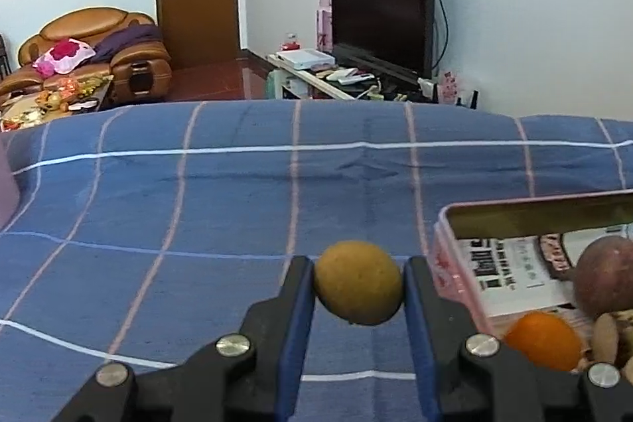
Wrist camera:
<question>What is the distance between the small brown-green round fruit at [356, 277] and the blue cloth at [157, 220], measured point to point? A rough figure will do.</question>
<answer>roughly 22cm</answer>
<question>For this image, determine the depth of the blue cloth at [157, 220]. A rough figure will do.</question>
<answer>That's 28cm.</answer>
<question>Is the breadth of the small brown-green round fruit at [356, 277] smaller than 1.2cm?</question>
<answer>Nope.</answer>
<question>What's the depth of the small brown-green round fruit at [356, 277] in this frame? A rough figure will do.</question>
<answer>11cm.</answer>
